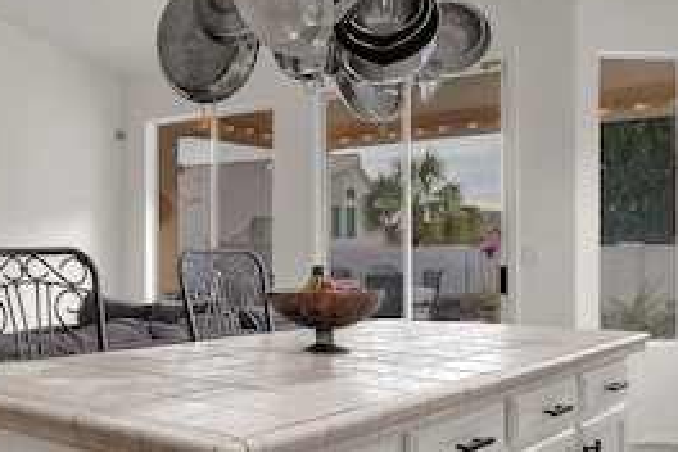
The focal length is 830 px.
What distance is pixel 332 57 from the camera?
2.31 metres

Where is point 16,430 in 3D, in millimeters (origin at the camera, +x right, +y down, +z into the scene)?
(-578, 366, 1412)

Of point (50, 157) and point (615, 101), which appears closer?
point (615, 101)

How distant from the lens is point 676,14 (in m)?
5.54

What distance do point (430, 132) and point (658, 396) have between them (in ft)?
7.36

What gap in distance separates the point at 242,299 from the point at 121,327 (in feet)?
1.85

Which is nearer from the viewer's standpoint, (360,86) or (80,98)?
(360,86)

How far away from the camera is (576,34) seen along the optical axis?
5.26 metres

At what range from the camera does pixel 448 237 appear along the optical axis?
232 inches

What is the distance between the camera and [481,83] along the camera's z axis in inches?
229

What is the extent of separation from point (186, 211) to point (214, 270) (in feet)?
14.2

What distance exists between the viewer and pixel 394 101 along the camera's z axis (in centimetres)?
263

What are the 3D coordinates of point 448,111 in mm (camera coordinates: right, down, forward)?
(720, -779, 5987)

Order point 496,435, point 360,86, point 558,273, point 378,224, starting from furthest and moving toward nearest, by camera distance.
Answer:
point 378,224 → point 558,273 → point 360,86 → point 496,435

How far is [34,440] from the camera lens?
4.73ft

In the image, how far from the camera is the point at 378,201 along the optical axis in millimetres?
6219

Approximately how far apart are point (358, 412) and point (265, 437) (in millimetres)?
253

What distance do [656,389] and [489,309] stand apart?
3.55 feet

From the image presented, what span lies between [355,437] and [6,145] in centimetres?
607

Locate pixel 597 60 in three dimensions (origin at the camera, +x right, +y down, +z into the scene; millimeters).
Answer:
(1508, -982, 5355)

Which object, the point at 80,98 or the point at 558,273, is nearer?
the point at 558,273

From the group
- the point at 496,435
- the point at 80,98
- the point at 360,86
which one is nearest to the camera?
the point at 496,435

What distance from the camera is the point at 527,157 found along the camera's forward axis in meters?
5.43
